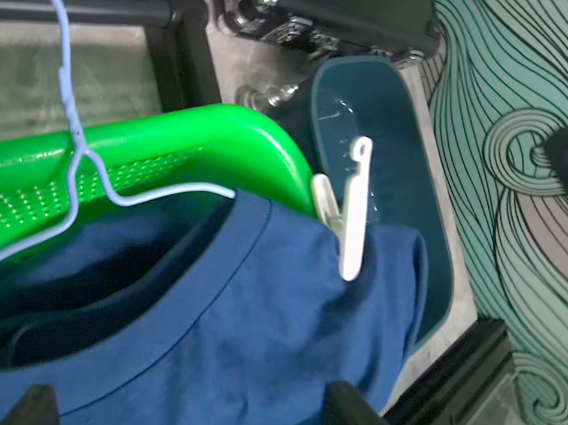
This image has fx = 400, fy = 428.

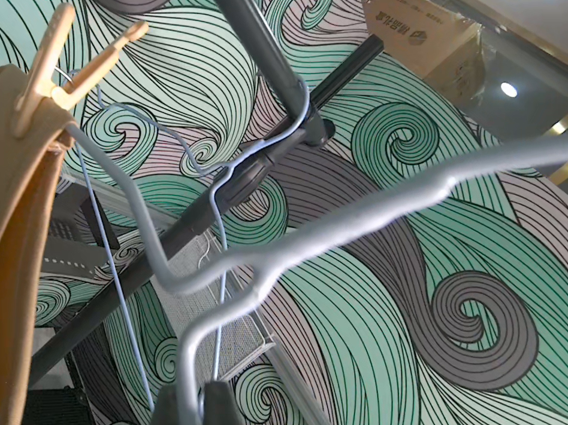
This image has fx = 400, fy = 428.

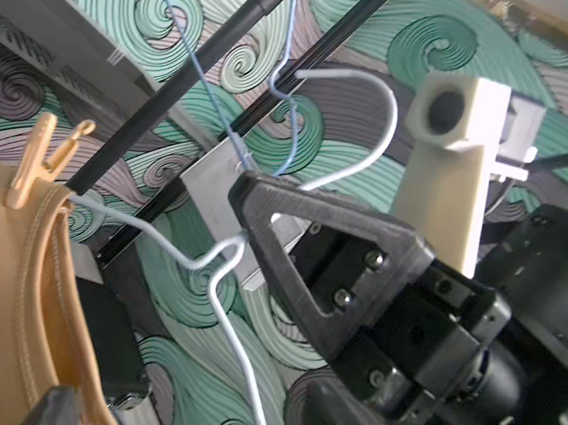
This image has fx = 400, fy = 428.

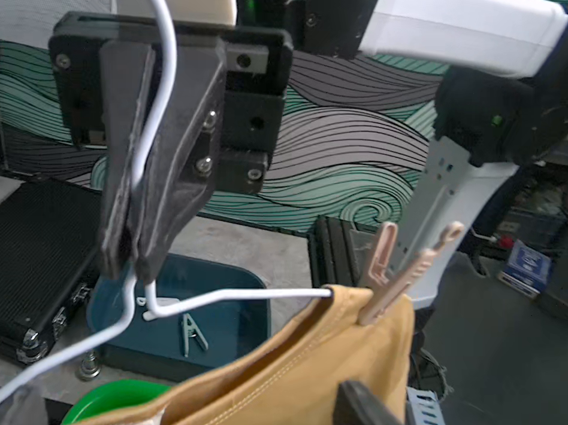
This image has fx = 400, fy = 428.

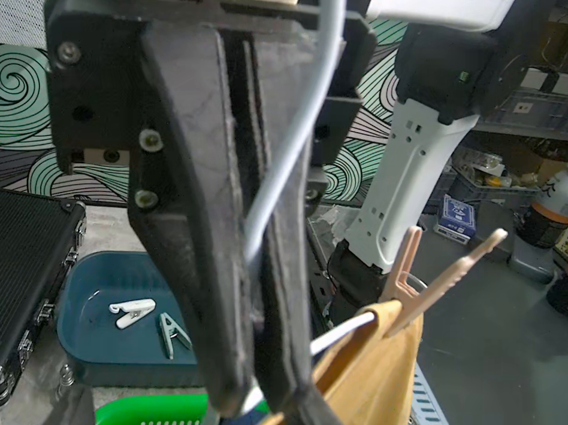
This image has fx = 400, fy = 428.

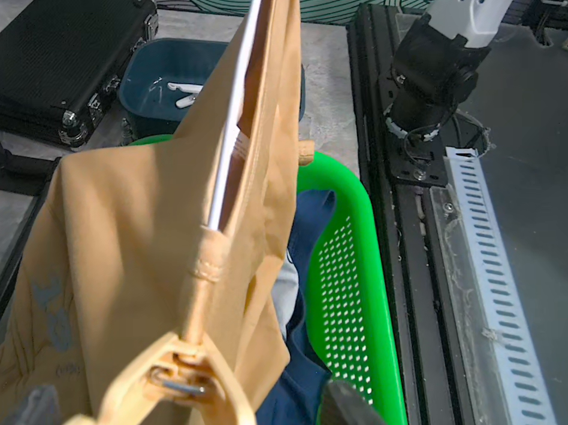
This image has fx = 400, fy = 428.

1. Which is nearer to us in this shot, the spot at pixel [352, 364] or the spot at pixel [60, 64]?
spot at pixel [352, 364]
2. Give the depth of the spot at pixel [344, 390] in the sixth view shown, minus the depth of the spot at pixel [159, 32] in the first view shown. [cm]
-18.3
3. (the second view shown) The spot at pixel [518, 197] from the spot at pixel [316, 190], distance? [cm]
32.4
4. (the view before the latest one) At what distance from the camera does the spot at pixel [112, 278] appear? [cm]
55.5
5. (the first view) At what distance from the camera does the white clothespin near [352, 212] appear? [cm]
24.2
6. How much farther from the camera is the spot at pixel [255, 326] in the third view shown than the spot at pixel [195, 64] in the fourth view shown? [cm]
69.1
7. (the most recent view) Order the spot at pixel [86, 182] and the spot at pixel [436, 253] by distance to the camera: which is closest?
spot at pixel [86, 182]
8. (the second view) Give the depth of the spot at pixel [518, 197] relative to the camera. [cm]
76.9
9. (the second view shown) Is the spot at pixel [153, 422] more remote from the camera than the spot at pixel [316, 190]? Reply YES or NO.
NO
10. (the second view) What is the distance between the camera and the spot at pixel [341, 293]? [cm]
81.5
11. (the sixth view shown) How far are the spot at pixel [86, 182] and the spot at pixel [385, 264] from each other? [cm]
37.1
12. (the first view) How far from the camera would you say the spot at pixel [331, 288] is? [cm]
24.9
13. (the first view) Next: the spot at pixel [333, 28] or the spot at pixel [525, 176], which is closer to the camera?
spot at pixel [333, 28]
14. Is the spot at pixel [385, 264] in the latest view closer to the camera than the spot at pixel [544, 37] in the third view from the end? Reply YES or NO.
NO
